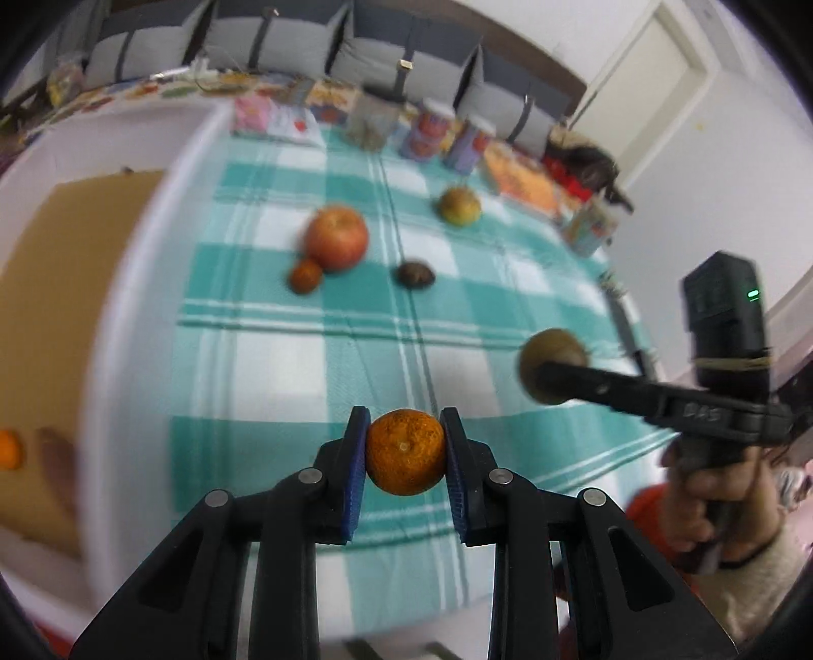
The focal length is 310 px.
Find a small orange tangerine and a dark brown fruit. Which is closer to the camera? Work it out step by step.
Small orange tangerine: at (404, 456), depth: about 10.2 cm
Dark brown fruit: at (415, 274), depth: about 31.7 cm
Comparison: 10.2 < 31.7
Closer: small orange tangerine
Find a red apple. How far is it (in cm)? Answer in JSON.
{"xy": [336, 237], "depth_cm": 26.7}
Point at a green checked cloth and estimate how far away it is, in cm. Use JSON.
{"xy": [285, 365], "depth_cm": 23.7}
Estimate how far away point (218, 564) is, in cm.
4.3
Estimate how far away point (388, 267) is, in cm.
33.9
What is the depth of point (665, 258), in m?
1.565
